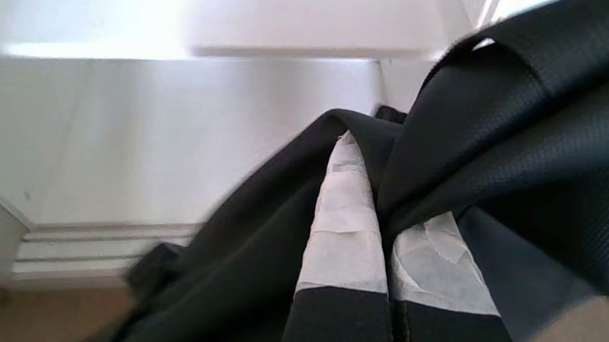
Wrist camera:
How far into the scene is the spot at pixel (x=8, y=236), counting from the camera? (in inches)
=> 32.3 in.
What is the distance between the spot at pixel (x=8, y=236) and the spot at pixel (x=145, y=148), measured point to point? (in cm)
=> 32.6 cm.
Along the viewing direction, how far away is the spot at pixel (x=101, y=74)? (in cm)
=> 117.8 cm.
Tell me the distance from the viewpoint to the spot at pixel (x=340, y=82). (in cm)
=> 119.1 cm.
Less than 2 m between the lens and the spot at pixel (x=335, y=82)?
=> Yes.
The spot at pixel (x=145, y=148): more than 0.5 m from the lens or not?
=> Yes.
